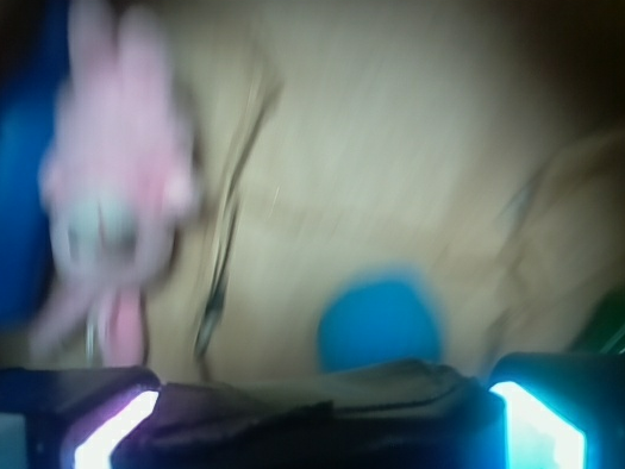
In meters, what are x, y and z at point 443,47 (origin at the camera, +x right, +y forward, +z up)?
(0.047, 0.141, 0.068)

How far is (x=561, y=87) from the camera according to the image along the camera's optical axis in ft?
0.458

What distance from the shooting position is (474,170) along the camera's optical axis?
14.2cm

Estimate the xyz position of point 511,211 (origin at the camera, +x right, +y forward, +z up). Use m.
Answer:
(0.072, 0.141, 0.009)

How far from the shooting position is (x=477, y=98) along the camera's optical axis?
14.2cm

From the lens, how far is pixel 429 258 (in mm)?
143

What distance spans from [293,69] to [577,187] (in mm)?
112

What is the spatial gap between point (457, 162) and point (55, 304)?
0.153m

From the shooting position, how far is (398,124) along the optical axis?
0.472 feet

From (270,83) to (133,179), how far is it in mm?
61

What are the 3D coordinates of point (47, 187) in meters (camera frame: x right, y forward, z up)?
(-0.083, 0.119, 0.015)

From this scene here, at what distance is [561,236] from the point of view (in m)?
0.139

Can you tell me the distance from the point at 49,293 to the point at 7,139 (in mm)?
54

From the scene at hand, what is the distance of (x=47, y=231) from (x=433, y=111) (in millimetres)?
140

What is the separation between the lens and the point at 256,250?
147mm

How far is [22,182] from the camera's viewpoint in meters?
0.117

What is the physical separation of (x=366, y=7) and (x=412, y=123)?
4.4cm

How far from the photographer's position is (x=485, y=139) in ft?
0.466
